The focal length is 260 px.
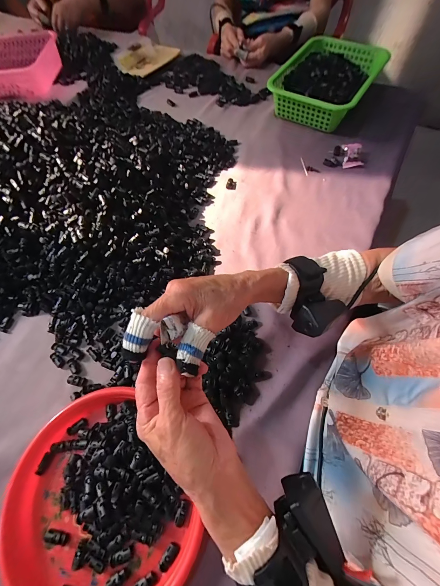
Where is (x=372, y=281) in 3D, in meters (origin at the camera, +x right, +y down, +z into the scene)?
(0.193, -0.014, 0.323)

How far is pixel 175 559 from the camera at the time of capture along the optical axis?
0.313m

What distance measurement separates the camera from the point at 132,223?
47.4 cm

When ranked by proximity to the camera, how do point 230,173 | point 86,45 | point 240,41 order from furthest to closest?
1. point 86,45
2. point 240,41
3. point 230,173

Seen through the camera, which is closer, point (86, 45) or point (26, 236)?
point (26, 236)

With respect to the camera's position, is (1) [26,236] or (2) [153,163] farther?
(2) [153,163]

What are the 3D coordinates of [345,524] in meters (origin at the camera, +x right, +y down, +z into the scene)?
(0.140, 0.258, 0.285)

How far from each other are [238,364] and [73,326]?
0.296 meters

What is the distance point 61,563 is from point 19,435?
176mm

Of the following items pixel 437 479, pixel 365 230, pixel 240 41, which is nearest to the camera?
pixel 437 479

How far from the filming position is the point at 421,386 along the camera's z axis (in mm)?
234

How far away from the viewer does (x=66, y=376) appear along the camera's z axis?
419 mm

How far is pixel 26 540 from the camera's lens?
0.316 m

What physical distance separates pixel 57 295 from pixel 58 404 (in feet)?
0.612

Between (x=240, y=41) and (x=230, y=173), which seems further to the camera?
(x=240, y=41)

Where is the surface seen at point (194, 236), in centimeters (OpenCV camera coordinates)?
(-5.3, -11.7, 52.6)

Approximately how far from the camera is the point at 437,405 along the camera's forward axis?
208mm

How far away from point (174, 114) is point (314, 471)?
0.886 m

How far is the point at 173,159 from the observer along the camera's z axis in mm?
594

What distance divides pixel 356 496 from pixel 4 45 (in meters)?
1.403

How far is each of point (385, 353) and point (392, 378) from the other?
27mm

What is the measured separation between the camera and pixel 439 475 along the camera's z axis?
0.196 m

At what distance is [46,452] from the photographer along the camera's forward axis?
367 millimetres
